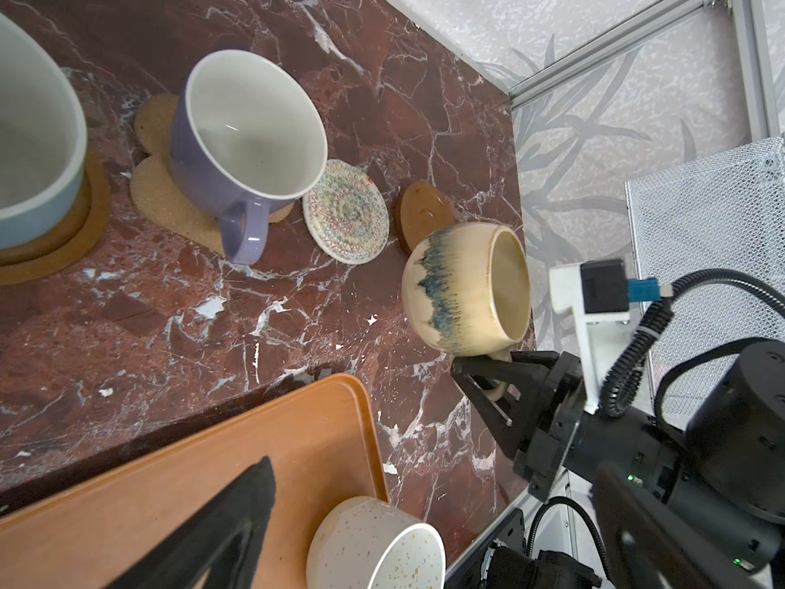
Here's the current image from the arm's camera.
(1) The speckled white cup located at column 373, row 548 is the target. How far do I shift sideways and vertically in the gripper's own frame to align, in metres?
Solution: The sideways and vertical offset from the gripper's axis to the speckled white cup located at column 373, row 548 is 0.043 m left and 0.185 m down.
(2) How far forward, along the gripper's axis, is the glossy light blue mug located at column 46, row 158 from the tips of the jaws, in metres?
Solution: 0.093 m more.
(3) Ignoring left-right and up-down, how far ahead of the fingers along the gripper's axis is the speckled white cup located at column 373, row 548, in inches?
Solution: Something like 3.2 in.
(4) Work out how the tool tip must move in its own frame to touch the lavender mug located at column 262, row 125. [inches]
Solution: The fingertips will meet the lavender mug located at column 262, row 125 after a gripper-frame move of 5.2 in left, 3.2 in up and 9.2 in forward.
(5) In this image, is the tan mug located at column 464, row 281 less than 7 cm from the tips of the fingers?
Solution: No.
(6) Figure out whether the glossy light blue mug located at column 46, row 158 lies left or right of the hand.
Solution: It's left for the glossy light blue mug located at column 46, row 158.
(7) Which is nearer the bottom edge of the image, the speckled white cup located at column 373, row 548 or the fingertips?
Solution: The speckled white cup located at column 373, row 548 is nearer the bottom of the image than the fingertips.
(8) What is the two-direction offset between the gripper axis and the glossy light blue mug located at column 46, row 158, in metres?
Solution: Aligning the claw with the glossy light blue mug located at column 46, row 158 in the gripper's own frame takes 0.165 m left and 0.073 m up.
